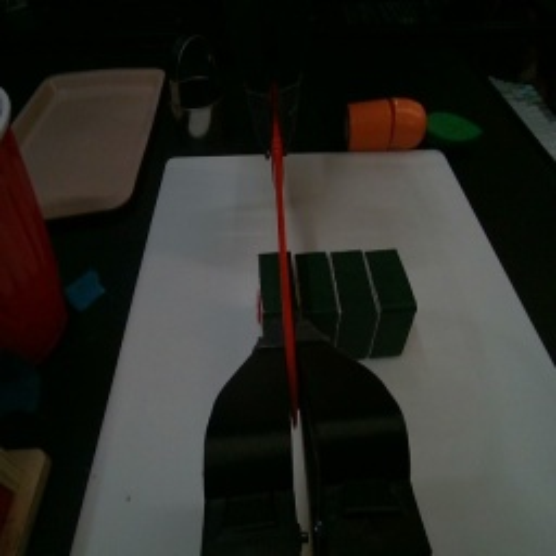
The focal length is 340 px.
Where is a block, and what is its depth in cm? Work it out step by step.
Position in the image: (396, 305)
Edges: (378, 304), (415, 302)
Span in pixels = sqrt((415 - 378)^2 + (304 - 302)^2) = 37 px
True span: about 2.0 cm
Depth = focal length * true span / span in pixels = 340 * 2.0 / 37 = 18.4 cm
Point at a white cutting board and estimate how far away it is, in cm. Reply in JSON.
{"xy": [474, 383], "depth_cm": 19.6}
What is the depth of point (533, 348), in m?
0.209
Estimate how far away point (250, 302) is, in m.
0.230
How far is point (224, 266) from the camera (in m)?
0.250
